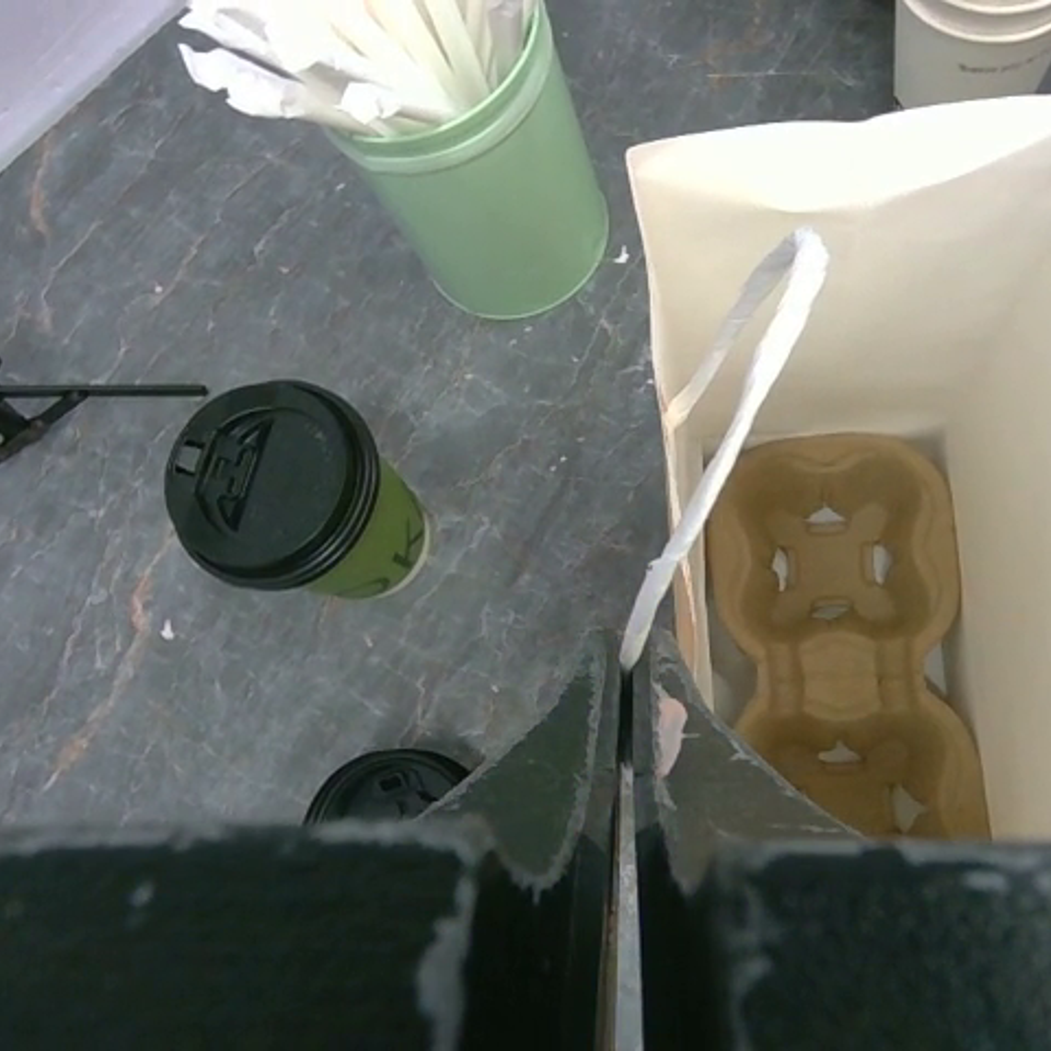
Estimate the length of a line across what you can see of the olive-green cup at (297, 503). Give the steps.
Actual size: about 8.3 cm
Edges: (289, 587), (310, 385)
Apparent size = sqrt((310 - 289)^2 + (587 - 385)^2) = 203 px
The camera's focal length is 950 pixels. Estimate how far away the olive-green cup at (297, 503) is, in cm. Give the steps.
Depth = focal length * actual size / apparent size = 950 * 8.3 / 203 = 38.8 cm
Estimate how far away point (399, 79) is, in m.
0.386
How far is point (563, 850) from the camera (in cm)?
6.7
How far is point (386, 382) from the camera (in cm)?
51.9
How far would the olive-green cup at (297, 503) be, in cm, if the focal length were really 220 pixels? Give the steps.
Depth = focal length * actual size / apparent size = 220 * 8.3 / 203 = 9.0 cm
